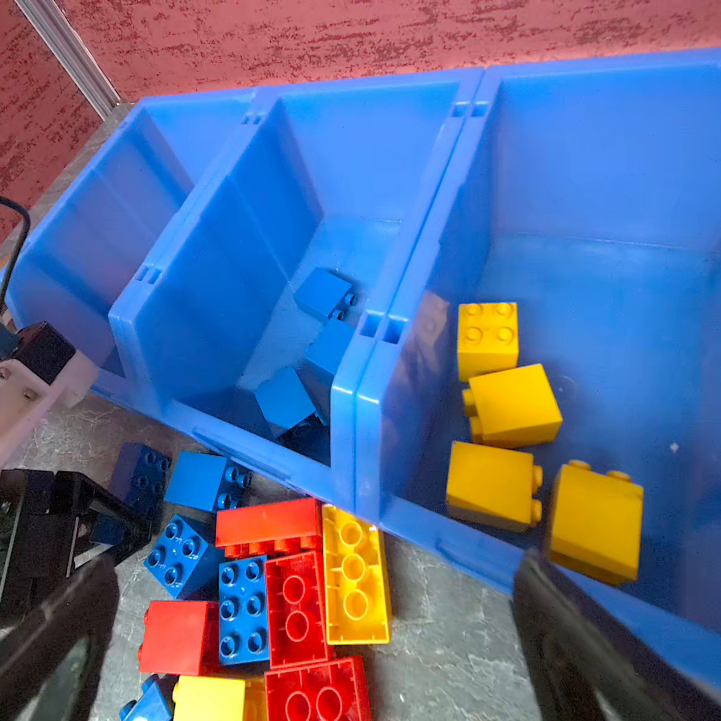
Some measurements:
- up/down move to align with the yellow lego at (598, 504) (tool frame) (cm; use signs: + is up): -5.2
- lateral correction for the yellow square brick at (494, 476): right
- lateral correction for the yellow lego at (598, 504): right
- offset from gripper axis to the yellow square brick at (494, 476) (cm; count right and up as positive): (9.2, -5.5)
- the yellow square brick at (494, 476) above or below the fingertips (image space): above
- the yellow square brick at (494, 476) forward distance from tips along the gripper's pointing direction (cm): 9.5
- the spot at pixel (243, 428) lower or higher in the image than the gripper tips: higher
